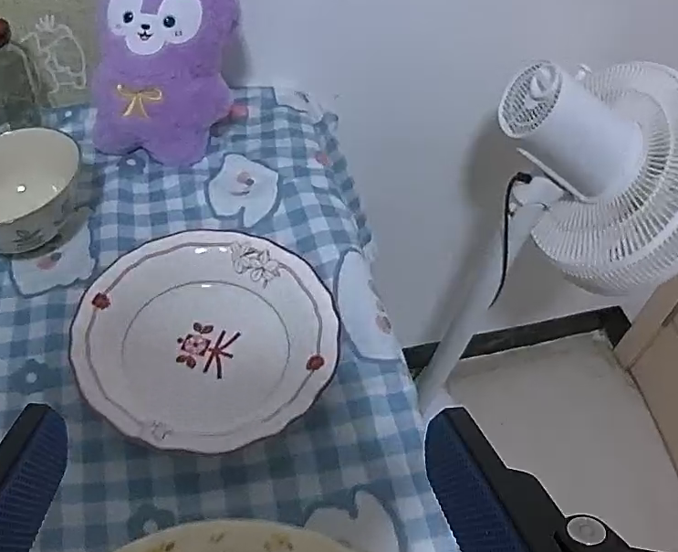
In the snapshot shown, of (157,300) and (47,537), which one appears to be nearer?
(47,537)

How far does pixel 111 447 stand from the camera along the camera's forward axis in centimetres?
32.6

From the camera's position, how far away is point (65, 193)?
0.38 meters

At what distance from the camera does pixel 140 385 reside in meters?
0.35

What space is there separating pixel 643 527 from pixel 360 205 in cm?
98.5

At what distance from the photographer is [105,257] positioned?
1.378 ft

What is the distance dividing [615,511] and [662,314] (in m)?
0.45

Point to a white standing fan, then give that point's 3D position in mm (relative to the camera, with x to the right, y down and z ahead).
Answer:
(614, 179), at (313, -104, 572)

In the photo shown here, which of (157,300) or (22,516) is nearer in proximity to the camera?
(22,516)

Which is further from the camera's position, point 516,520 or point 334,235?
point 334,235

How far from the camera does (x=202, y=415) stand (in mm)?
343

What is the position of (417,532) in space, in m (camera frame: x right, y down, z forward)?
(0.052, 0.153, 0.314)

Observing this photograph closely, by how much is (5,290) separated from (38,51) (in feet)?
0.90

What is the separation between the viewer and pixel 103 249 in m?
0.43

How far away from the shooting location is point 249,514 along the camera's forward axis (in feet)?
1.01

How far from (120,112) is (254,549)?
38.7cm

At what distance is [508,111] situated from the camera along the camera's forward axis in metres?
0.58

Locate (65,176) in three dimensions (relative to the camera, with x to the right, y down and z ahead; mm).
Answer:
(-221, -81, 415)
